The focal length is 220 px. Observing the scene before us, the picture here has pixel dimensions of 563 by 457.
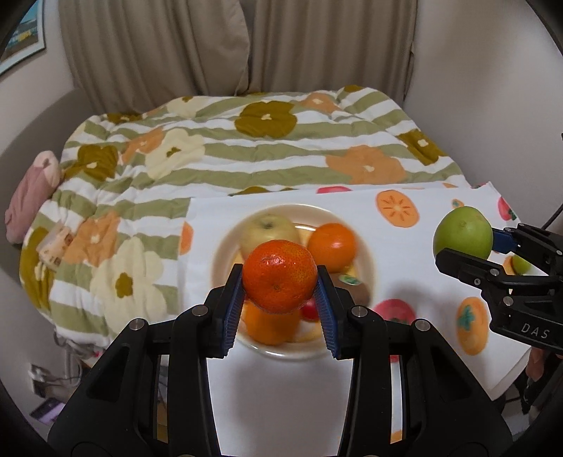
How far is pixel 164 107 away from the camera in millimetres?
1015

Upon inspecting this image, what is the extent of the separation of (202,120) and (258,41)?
0.52 m

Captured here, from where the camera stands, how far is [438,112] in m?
0.89

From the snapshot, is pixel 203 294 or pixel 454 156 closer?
pixel 203 294

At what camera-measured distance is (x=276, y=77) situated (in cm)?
106.7

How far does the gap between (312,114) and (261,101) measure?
0.26m

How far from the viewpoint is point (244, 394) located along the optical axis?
173 millimetres

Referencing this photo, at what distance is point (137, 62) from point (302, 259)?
1443 mm

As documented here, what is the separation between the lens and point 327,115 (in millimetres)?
861

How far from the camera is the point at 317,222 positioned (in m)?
0.30

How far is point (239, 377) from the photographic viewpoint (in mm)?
186

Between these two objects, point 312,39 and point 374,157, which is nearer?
point 374,157

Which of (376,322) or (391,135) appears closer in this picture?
(376,322)

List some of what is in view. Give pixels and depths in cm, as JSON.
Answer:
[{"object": "cream plate", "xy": [225, 246], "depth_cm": 26.7}, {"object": "yellow apple", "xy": [267, 229], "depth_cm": 23.5}, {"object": "tangerine", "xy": [280, 276], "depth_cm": 9.8}]

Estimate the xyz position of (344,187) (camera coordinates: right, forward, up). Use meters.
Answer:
(0.121, 0.393, 0.053)

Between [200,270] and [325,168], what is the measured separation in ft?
1.70

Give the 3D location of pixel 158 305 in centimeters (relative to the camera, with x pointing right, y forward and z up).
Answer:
(-29.2, 42.8, -21.6)

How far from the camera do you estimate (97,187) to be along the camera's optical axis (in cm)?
61.1
